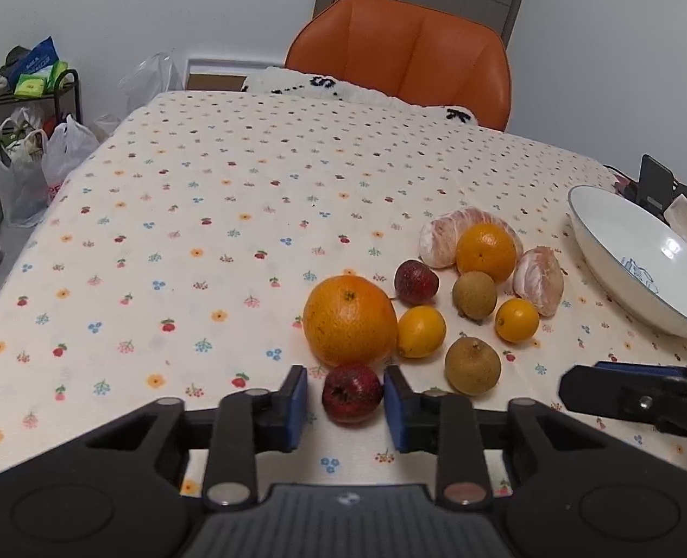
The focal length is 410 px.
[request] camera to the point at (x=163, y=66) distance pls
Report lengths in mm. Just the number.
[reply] 1217
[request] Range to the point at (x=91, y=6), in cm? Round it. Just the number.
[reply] 113
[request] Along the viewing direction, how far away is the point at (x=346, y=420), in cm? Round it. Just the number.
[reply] 15
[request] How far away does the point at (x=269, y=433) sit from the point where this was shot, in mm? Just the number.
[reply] 100
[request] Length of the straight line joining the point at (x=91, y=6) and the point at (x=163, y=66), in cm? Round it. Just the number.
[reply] 52
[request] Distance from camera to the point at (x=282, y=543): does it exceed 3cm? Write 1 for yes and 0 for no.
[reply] 1
